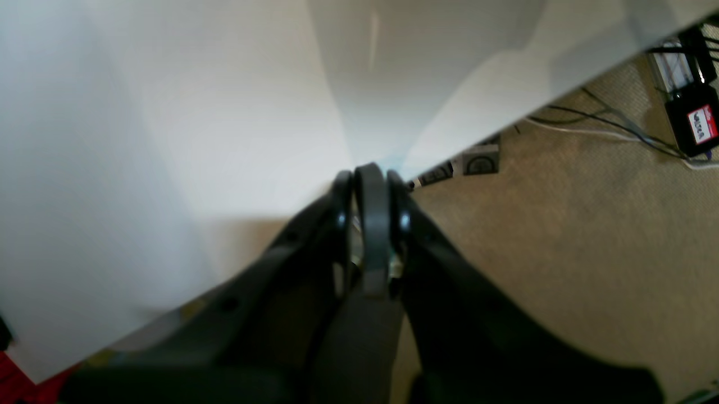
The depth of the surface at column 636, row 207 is 0.772 m.
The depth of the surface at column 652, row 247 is 0.812 m.
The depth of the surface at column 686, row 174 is 0.707 m.
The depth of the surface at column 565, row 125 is 0.722 m.
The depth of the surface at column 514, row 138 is 0.765 m.
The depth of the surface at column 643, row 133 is 0.689 m.
